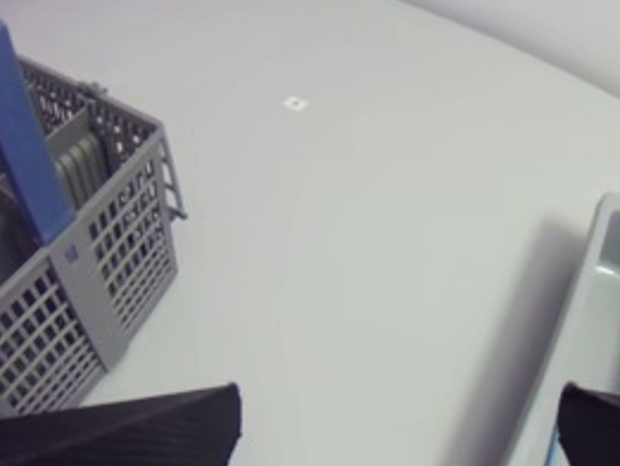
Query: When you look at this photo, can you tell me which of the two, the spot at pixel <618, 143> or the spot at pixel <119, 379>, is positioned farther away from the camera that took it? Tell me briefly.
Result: The more distant is the spot at pixel <618, 143>.
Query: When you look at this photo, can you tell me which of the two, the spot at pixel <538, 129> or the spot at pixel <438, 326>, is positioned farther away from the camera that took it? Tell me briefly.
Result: The more distant is the spot at pixel <538, 129>.
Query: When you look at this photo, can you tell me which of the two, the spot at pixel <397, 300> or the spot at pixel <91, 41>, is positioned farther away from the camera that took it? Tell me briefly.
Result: The more distant is the spot at pixel <91, 41>.
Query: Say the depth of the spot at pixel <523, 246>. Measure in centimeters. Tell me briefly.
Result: Somewhere near 37.6 cm.
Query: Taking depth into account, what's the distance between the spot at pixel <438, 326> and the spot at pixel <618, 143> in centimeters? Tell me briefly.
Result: About 31.6 cm.
